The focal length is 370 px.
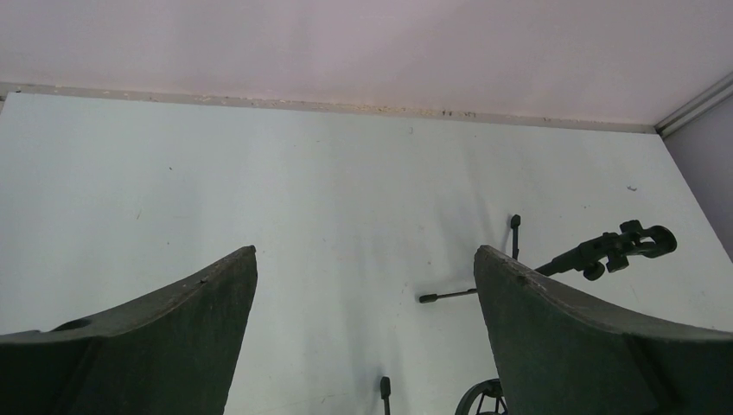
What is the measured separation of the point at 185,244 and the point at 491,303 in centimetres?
40.1

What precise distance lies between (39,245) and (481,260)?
47.4cm

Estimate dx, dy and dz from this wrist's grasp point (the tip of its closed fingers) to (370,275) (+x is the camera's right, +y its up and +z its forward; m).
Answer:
(0.003, -0.067, 0.326)

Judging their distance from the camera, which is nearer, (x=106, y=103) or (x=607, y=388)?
(x=607, y=388)

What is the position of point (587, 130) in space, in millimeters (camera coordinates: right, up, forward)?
(422, 150, 714)

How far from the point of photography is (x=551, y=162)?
2.134 ft

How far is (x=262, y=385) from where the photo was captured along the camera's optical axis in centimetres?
39.1

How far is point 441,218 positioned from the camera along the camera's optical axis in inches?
21.30

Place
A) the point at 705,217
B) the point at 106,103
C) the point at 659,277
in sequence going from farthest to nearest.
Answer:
the point at 705,217, the point at 659,277, the point at 106,103

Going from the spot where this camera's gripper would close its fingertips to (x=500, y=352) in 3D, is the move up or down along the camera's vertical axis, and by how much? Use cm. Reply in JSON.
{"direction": "down", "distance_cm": 2.8}

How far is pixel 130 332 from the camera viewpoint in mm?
71

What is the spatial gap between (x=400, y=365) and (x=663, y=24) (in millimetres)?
614

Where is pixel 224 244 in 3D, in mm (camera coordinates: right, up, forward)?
(-174, -44, 446)

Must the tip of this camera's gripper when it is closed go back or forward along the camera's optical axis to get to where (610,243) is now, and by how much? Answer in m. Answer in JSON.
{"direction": "forward", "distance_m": 0.197}

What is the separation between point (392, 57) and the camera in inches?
20.79

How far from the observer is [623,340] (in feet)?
0.203

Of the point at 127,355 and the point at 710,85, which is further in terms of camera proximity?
the point at 710,85

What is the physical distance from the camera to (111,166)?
0.454 metres

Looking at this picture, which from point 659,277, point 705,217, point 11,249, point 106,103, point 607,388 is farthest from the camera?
point 705,217

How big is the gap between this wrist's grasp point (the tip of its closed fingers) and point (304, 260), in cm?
32.6

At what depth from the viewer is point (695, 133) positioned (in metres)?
0.752

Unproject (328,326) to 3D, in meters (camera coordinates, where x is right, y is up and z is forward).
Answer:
(-0.048, -0.138, 0.434)

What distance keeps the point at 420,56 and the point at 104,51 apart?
0.410m

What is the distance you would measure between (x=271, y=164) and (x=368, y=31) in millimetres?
218

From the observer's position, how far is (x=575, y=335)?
0.251 feet

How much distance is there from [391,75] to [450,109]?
0.471 ft

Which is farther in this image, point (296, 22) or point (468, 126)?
point (468, 126)
